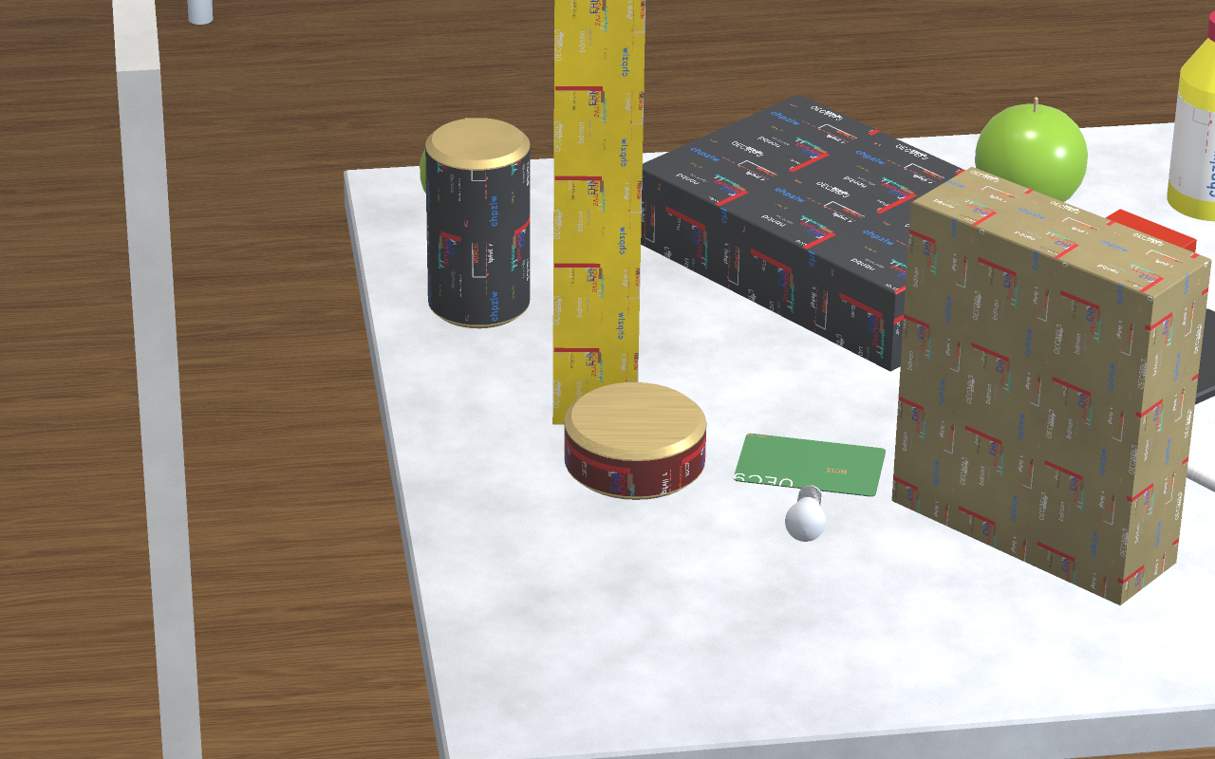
Is the bulb at 806,515 out past 140 cm from the camera? Reply YES or NO.
=> YES
Is the box at 1048,381 out past 250 cm from the camera? Reply YES or NO.
=> NO
Is point 1077,428 out past 430 cm from the camera? Reply YES or NO.
=> NO
Is point 739,170 out past 440 cm from the camera? Reply YES or NO.
=> NO
Is the can at 477,222 out past 300 cm from the camera? Reply YES or NO.
=> NO
